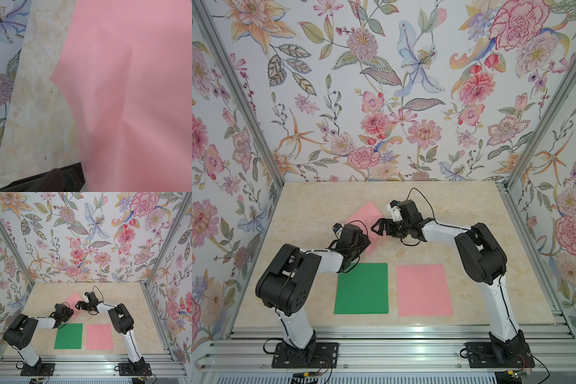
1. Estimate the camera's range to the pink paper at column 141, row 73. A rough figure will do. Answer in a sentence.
The camera sees the pink paper at column 141, row 73 at a depth of 13 centimeters.
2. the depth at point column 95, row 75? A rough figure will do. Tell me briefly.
The scene depth at point column 95, row 75 is 18 centimeters.
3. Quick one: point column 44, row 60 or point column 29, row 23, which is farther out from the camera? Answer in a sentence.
Between point column 29, row 23 and point column 44, row 60, the more distant from the lens is point column 29, row 23.
